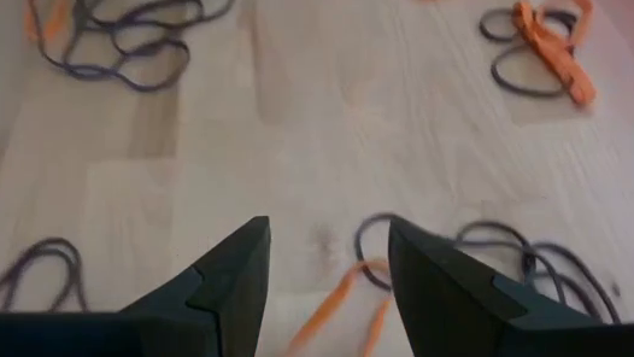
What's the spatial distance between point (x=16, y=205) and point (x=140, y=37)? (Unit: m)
I get 0.122 metres.
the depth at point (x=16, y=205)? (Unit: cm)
Somewhere near 18.4 centimetres.
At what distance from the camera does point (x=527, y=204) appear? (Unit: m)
I'd estimate 0.197 metres.
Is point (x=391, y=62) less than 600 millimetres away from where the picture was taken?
Yep
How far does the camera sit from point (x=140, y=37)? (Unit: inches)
9.4 inches.
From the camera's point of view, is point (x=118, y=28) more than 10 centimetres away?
Yep
